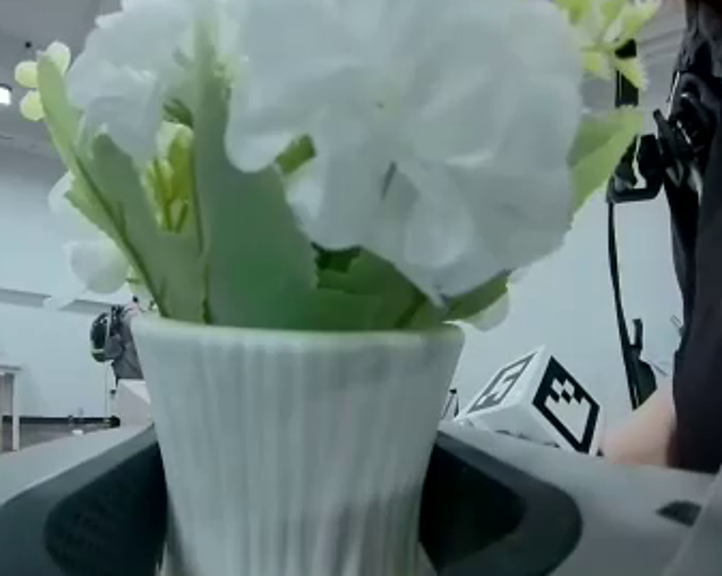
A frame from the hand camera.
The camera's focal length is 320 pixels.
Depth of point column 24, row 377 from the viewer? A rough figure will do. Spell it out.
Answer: Two hundred twelve centimetres
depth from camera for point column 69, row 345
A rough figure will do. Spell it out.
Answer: Two hundred fifty-five centimetres
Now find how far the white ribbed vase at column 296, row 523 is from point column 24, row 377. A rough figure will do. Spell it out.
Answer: Three hundred ninety-six centimetres
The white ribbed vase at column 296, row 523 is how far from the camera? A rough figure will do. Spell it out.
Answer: Seven centimetres
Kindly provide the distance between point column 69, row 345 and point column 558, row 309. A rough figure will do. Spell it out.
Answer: Four hundred one centimetres
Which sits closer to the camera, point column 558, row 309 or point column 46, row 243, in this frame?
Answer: Point column 558, row 309
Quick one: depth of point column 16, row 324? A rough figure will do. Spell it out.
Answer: Two hundred nine centimetres
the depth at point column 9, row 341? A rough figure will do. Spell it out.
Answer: Two hundred two centimetres
